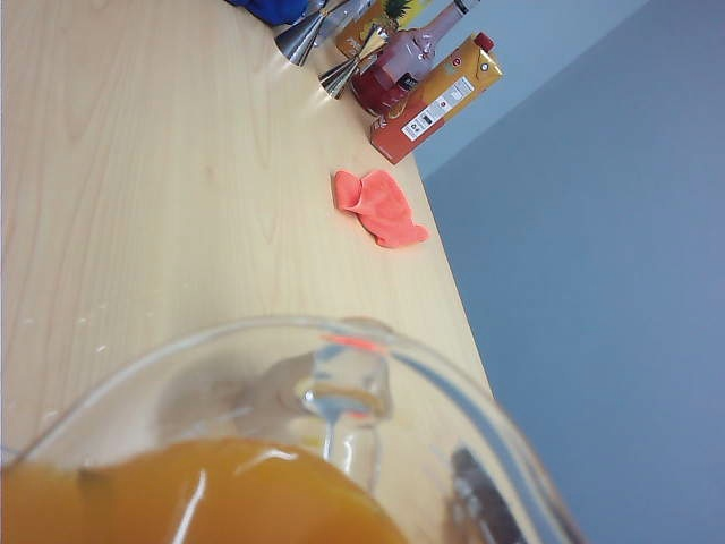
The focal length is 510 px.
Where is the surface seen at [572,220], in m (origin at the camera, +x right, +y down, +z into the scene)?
(0.754, -0.185, 1.915)

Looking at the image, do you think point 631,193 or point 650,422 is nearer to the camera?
point 650,422

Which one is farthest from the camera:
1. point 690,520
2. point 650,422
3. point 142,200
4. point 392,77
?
point 650,422

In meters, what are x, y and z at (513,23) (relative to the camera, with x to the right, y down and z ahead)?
(0.585, -1.000, 2.097)

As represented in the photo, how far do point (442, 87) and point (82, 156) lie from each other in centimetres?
56.9

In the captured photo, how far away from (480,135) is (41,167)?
7.691ft

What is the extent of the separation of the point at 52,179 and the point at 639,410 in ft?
5.106

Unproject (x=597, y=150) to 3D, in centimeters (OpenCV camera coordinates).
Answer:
(86.9, -45.7, 197.0)

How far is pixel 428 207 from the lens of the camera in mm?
928

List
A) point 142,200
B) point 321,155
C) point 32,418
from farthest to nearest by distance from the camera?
point 321,155 > point 142,200 > point 32,418

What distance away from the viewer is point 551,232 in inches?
77.27

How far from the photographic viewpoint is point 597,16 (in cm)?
208.7

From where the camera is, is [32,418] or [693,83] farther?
[693,83]

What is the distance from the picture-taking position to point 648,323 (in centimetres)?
156.1

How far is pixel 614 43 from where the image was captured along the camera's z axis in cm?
213.9

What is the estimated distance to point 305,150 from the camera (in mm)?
709

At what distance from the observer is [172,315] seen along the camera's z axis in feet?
1.328

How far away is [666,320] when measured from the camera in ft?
5.011

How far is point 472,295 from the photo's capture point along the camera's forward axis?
212.2 centimetres

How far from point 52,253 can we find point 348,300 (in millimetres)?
306

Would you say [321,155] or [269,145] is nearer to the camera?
[269,145]

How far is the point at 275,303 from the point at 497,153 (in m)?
2.087

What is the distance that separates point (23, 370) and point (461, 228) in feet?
7.062
